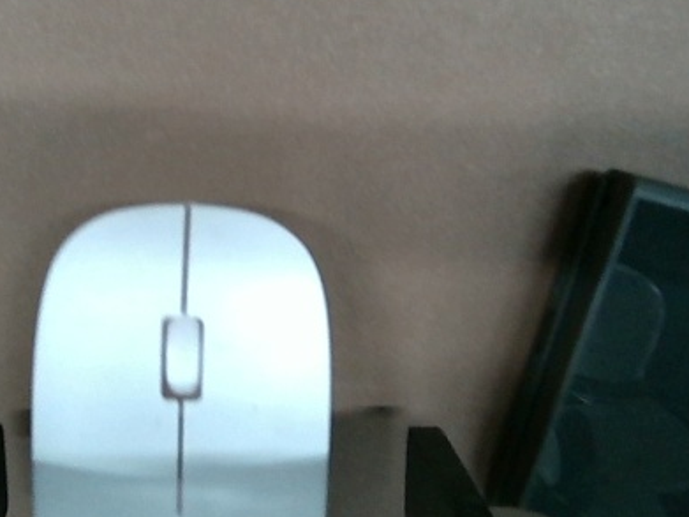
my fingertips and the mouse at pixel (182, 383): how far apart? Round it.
5 centimeters
